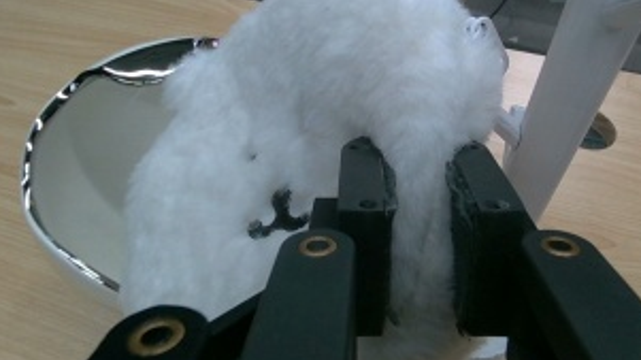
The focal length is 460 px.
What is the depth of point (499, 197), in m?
0.08
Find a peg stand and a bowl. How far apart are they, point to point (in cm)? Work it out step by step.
Peg stand: pixel (605, 43), depth ≈ 12.7 cm
Bowl: pixel (84, 139), depth ≈ 21.2 cm
Offset in the image plane ≈ 19.9 cm
Depth offset = 21.2 − 12.7 = 8.5 cm
Total distance = √(offset in the image plane² + depth offset²) = √(19.9² + 8.5²) = 21.6 cm
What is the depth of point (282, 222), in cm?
11.0
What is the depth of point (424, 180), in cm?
8.6
